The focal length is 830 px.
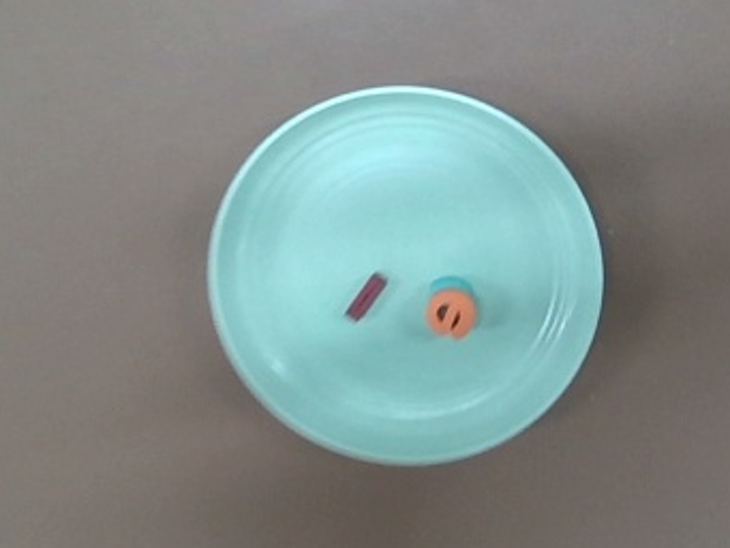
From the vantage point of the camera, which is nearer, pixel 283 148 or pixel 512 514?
pixel 283 148

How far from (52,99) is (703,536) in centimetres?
42.8

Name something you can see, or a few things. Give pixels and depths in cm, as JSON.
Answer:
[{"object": "green plate", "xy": [309, 195], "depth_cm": 42.7}]

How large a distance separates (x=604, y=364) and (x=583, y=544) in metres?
0.111

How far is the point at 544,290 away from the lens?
424 mm

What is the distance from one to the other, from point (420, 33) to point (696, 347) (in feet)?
0.717

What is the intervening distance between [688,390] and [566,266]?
104mm

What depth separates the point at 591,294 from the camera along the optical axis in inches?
16.15

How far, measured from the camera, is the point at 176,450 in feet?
1.570

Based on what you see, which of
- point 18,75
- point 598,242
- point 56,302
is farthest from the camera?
point 56,302

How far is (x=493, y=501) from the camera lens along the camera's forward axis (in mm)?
468

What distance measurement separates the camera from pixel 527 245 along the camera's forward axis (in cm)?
42.1

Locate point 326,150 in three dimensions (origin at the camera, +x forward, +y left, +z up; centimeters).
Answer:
(41.8, 1.9, 6.1)

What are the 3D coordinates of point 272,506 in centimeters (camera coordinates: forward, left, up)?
(48.2, 5.4, -13.6)

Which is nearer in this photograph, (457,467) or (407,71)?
(407,71)

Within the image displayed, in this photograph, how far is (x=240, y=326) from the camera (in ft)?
1.428

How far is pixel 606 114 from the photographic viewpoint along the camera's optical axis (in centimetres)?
41.1

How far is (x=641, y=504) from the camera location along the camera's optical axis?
0.460 metres
